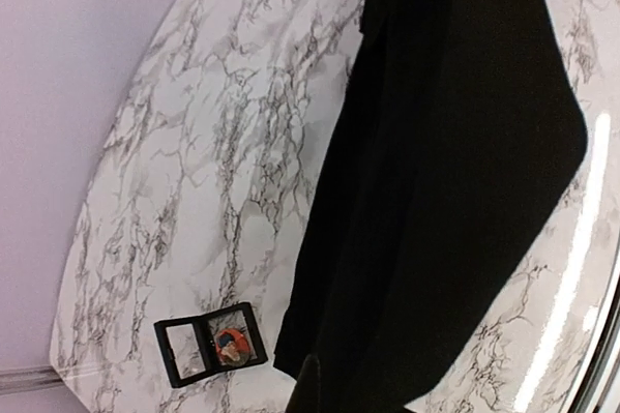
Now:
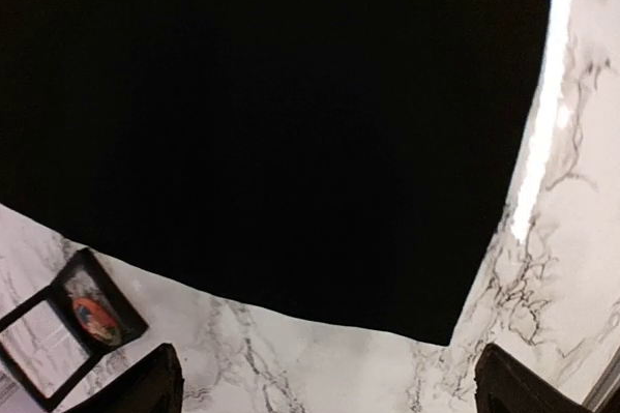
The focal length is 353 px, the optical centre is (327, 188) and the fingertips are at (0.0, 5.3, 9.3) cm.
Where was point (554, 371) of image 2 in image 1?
out of view
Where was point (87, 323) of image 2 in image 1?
[223, 346]
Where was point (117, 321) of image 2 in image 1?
[250, 350]
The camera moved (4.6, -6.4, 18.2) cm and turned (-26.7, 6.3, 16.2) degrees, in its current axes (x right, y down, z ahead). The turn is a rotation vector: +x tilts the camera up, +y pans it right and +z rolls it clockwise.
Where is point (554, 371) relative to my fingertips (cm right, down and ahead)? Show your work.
Match in image 1: out of view, so can't triangulate
Depth by eye ≈ 15.9 cm
Right of the camera ≈ 13.4 cm
Down from the camera ≈ 10.8 cm
Offset = (right, down, depth) - fingertips = (13.4, 10.8, 15.9) - (0.0, 5.3, 9.3) = (13.4, 5.5, 6.6) cm
Is that point where the fingertips would close? no
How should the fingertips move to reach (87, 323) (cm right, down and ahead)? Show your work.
Match in image 1: (223, 346)
Lens distortion: too large to triangulate
Depth by eye ≈ 19.8 cm
Right of the camera ≈ -17.0 cm
Down from the camera ≈ 9.6 cm
Offset = (right, down, depth) - fingertips = (-17.0, 9.6, 19.8) - (0.0, 5.3, 9.3) = (-17.0, 4.3, 10.5) cm
Is that point where the fingertips would close? no
